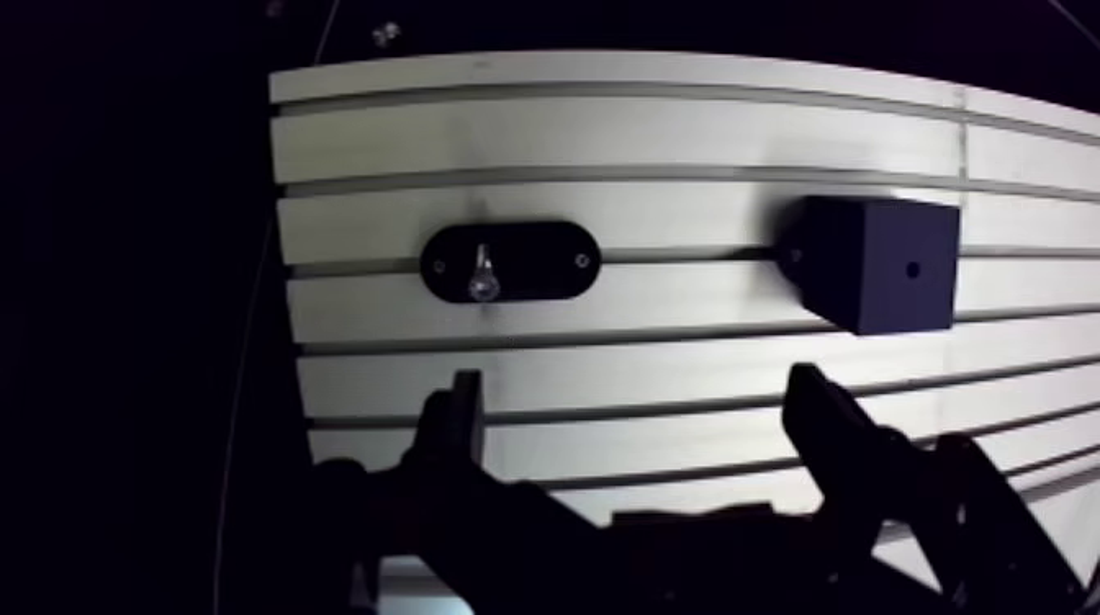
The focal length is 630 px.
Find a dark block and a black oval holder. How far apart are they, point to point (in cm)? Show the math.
Dark block: pixel (870, 269), depth ≈ 30.8 cm
Black oval holder: pixel (549, 262), depth ≈ 35.9 cm
Gap across the image ≈ 17.6 cm
Depth gap = 35.9 - 30.8 = 5.1 cm
Straight-line distance = √(gap across the image² + depth gap²) = √(17.6² + 5.1²) = 18.3 cm
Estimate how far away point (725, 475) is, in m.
0.413
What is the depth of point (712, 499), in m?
0.415
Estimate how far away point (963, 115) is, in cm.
36.2
